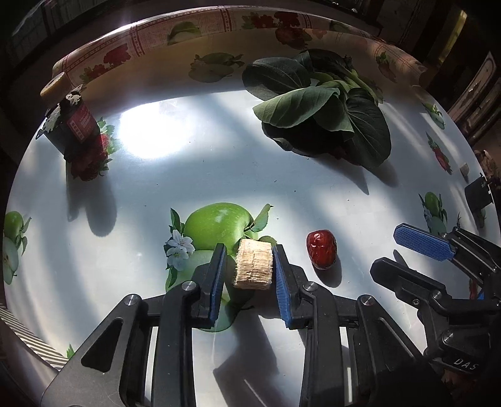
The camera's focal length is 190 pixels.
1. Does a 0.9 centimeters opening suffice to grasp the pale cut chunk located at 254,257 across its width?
no
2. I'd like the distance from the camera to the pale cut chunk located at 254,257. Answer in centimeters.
approx. 10.4 centimeters
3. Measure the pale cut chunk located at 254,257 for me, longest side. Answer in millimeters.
approx. 29 millimeters
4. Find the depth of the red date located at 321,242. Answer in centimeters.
approx. 11.7 centimeters
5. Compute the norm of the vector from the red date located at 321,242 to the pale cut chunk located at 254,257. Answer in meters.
approx. 0.046 meters
